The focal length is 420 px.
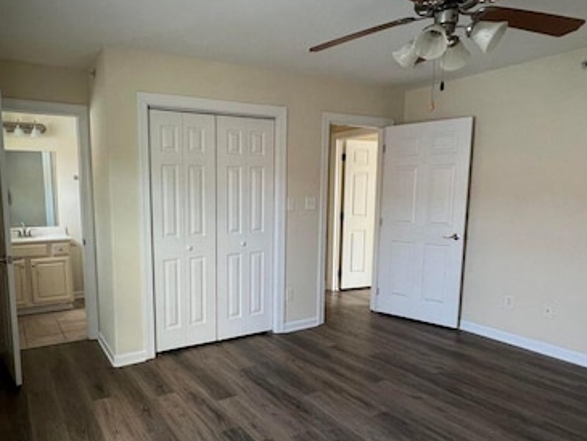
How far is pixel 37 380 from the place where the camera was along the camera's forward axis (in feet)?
9.09

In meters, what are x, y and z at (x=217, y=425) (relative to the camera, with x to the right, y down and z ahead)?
(-0.46, 1.22, 2.41)

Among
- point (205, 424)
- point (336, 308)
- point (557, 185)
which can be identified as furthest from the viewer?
point (336, 308)

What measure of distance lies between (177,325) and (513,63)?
3645mm

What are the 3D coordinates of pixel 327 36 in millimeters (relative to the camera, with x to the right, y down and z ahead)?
(193, -1267, 3112)

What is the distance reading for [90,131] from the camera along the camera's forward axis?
3509 mm

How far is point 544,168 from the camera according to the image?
394 cm

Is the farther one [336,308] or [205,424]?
[336,308]

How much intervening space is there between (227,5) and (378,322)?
11.1 ft

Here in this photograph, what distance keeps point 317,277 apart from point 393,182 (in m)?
1.33

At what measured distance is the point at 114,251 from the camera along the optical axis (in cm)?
310

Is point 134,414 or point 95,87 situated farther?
point 95,87

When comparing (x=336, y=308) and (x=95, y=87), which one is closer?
(x=95, y=87)

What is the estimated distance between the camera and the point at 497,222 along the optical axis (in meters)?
4.21

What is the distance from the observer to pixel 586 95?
146 inches

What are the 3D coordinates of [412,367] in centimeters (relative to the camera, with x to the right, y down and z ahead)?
(89, 116, 345)

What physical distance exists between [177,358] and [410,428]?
72.0 inches

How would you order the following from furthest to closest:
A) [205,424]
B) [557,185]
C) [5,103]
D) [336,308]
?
[336,308], [557,185], [5,103], [205,424]

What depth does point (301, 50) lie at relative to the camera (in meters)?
3.39

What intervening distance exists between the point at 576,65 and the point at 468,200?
1.29 metres

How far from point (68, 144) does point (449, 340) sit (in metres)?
4.64

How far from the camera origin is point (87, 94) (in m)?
3.53

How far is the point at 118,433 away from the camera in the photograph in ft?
7.32
